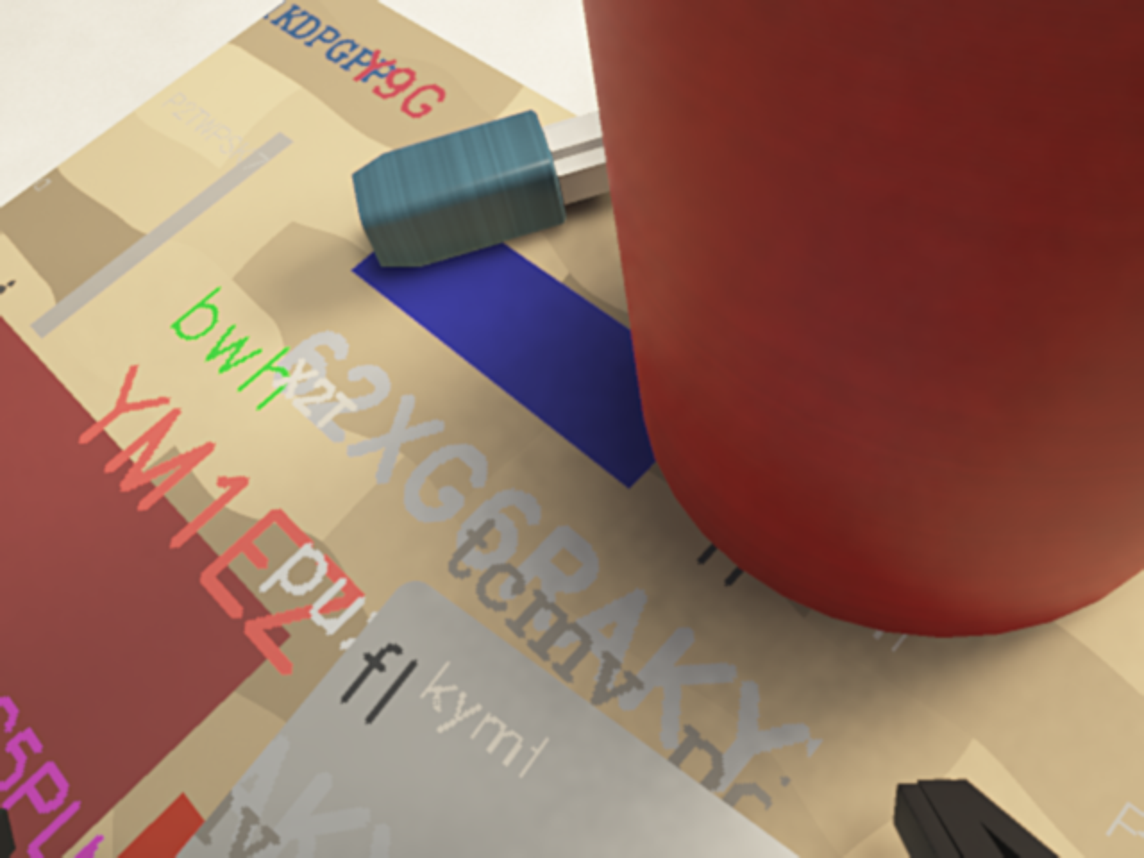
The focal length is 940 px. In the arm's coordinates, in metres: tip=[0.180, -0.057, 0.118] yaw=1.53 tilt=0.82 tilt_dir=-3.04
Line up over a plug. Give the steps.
Plug: pixel (478, 186)
Where the gripper would land if lowered straight down: (507, 839)
Gap right in the picture ≈ -0.003 m
Gap up in the picture ≈ 0.091 m
Picture right, in the arm's axes = (cos(yaw), sin(yaw)) = (cos(1.53), sin(1.53)) = (0.041, 0.999)
Picture up, in the arm's axes = (-sin(yaw), cos(yaw)) = (-0.999, 0.041)
Move = gap right × picture right + gap up × picture up = -0.003 × (0.041, 0.999) + 0.091 × (-0.999, 0.041) = (-0.091, 0.001) m
New position = tip + move = (0.180, -0.057) + (-0.091, 0.001) = (0.089, -0.056) m
Distance to move = √((-0.091)² + 0.001²) = 0.091 m
Lined up before moving (within 0.02 m)? 0.091 ≥ 0.02, so no
